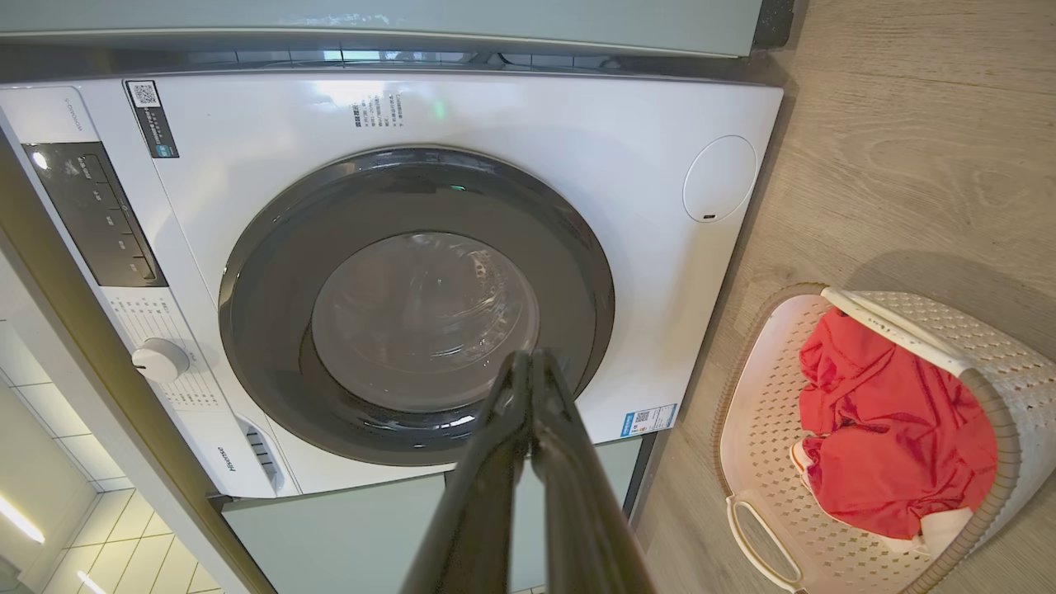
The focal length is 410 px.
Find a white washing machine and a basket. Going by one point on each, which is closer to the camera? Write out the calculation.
White washing machine: at (342, 232), depth ≈ 44.9 cm
Basket: at (841, 562), depth ≈ 40.7 cm
Compare the depths: 40.7 < 44.9
Closer to the camera: basket
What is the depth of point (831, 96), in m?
0.47
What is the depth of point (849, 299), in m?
0.33
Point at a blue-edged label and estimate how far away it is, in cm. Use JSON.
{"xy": [654, 419], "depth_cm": 77.8}
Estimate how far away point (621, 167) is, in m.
0.50
